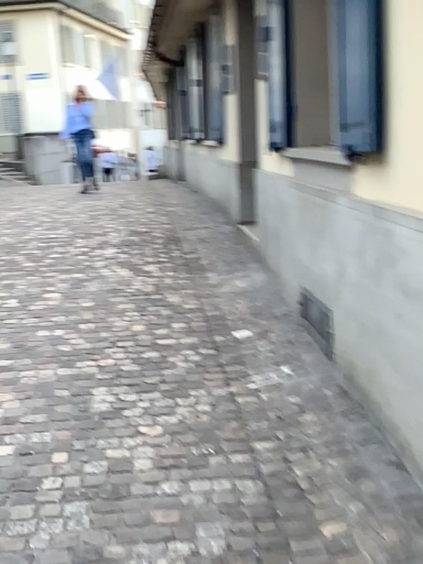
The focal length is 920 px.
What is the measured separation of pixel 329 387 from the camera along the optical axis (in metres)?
3.92

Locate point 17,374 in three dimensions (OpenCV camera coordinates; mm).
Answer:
(-910, 431, 4271)

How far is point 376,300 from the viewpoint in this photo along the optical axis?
321 centimetres

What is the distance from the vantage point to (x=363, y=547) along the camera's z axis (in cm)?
259

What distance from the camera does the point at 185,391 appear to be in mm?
3970

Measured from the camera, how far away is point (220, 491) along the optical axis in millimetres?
3016

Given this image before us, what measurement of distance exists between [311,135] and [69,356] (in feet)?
5.21

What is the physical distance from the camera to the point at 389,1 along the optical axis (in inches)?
113

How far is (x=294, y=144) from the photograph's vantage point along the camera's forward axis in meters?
4.72

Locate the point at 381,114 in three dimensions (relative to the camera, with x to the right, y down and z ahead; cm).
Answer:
(56, -55, 304)

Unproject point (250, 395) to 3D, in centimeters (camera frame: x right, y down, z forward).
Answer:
(17, 48, 389)

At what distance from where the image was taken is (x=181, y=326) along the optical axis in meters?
4.98

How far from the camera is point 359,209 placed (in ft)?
11.1
